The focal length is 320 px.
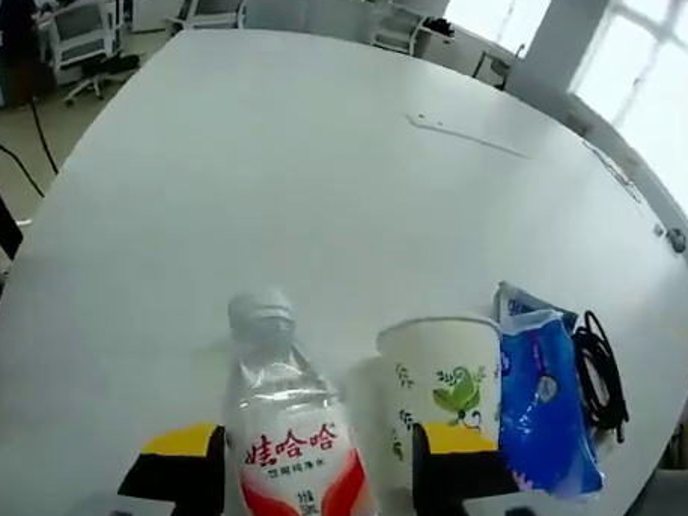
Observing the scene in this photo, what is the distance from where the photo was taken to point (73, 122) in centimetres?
148.9

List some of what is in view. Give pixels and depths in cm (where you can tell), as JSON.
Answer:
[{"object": "table", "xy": [280, 187], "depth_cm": 26.5}, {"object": "paper cup", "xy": [438, 390], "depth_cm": 12.4}, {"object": "water bottle", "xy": [292, 480]}, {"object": "blue packet", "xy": [536, 405], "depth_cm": 16.6}]

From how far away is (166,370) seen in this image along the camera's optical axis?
0.14 metres

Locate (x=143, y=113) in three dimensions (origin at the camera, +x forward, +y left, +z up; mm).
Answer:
(308, 241, 188)

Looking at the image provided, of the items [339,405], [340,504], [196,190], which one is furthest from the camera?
[196,190]

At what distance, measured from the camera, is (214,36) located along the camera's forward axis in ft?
2.05

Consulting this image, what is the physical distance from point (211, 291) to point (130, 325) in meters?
0.06

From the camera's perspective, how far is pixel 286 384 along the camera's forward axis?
0.11 m

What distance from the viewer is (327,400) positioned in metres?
0.11

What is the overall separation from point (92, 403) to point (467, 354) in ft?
0.64

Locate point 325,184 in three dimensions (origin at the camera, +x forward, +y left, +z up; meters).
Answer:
(0.284, 0.016, 0.067)

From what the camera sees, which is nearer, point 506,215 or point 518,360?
point 518,360

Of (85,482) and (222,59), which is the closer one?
(85,482)

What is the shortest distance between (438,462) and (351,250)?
0.18 m

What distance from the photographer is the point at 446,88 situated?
70.0cm

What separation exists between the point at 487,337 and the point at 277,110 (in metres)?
0.35

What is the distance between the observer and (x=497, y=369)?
0.14 metres

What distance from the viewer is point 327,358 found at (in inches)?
7.00
